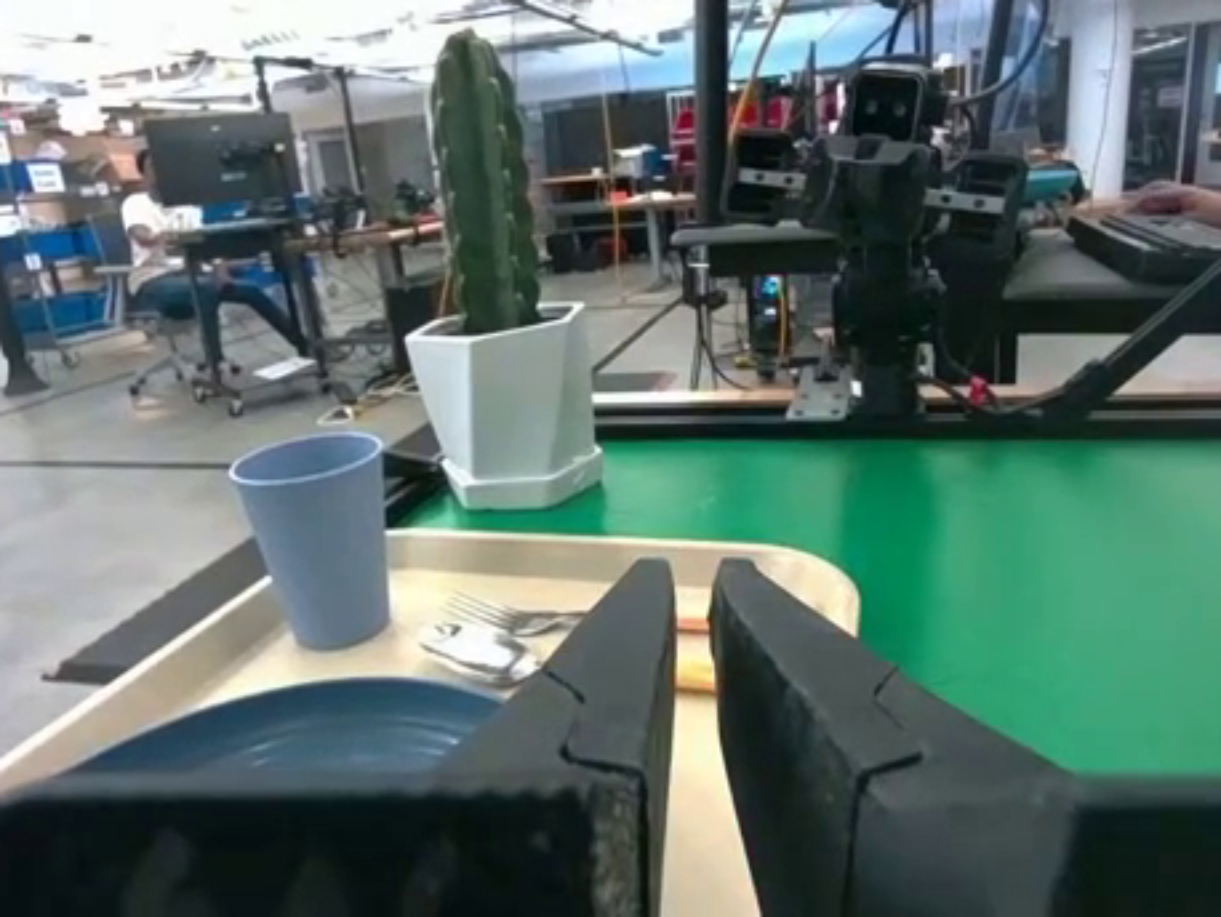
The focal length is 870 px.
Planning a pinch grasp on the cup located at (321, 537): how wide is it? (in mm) 69 mm
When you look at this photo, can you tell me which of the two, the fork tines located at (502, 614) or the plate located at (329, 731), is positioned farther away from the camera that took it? The fork tines
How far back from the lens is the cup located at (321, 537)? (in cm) 46.9 cm
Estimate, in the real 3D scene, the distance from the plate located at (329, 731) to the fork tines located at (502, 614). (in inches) 4.7 in
